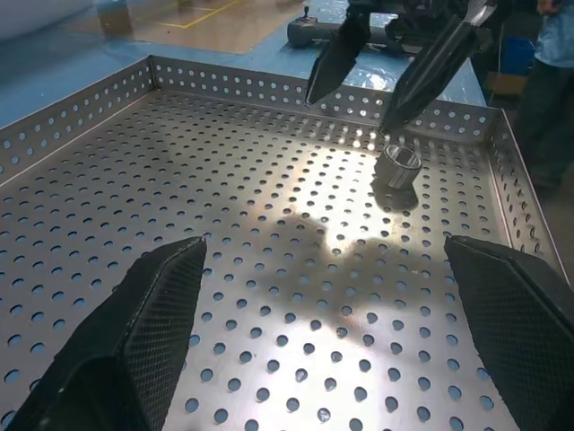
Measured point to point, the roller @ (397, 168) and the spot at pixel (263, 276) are fifteen centimetres apart.
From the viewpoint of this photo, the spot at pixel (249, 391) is nineteen centimetres away.
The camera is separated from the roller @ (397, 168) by thirty-one centimetres.
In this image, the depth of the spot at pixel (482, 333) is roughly eight centimetres.
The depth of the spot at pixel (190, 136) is thirty-eight centimetres.
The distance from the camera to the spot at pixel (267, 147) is thirty-seven centimetres.
